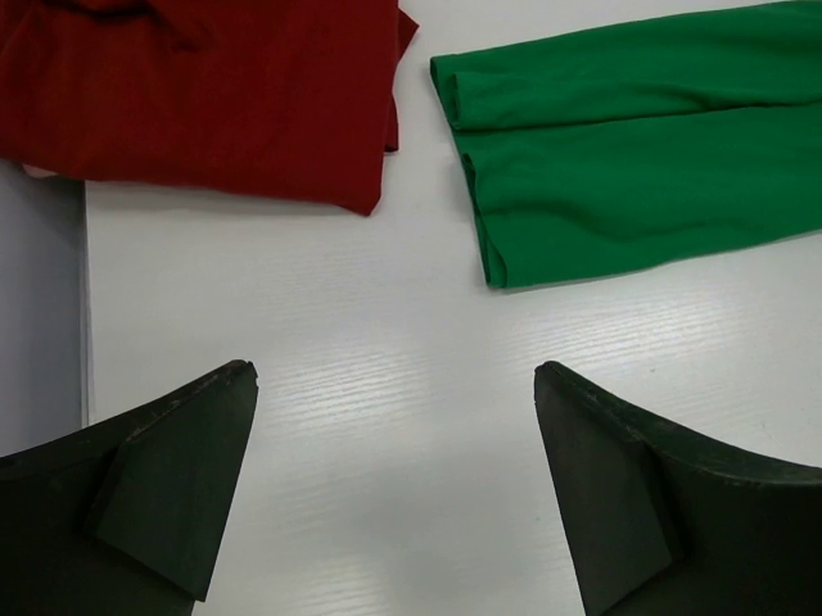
1. Gripper needs to go left or right to reach the green cloth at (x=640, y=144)?
right
2. If the hand keeps moving straight where it points, how far until the fingertips are level with the green cloth? (in inches)
9.7
